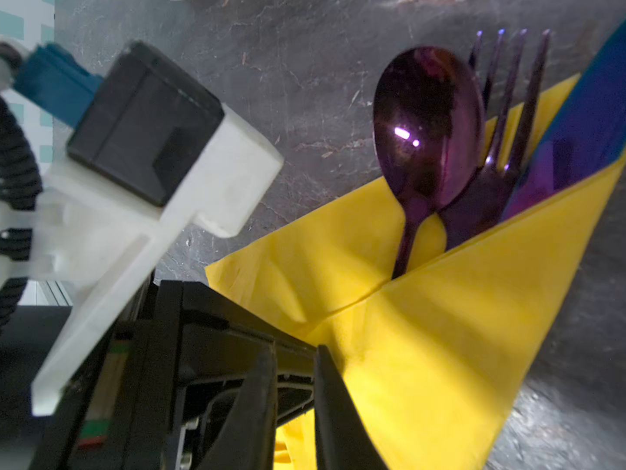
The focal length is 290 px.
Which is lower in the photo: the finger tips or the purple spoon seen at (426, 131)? the finger tips
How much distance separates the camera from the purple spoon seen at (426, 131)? roughly 0.097 metres
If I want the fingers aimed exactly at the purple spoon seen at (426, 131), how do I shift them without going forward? right: 0.045 metres, then up: 0.063 metres
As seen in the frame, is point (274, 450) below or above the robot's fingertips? below
